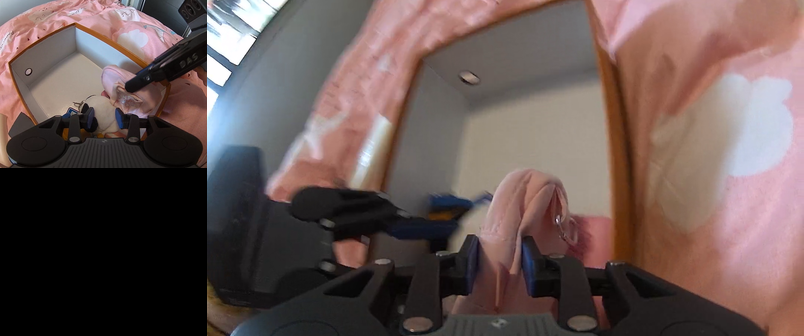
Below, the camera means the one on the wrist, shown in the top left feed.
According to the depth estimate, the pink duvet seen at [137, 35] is 26.1 centimetres from the camera.
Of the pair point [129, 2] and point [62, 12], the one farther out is point [129, 2].
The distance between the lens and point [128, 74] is 15.5 centimetres.
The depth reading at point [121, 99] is 16.4 centimetres.
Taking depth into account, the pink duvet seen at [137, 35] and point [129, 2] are 307.2 centimetres apart.
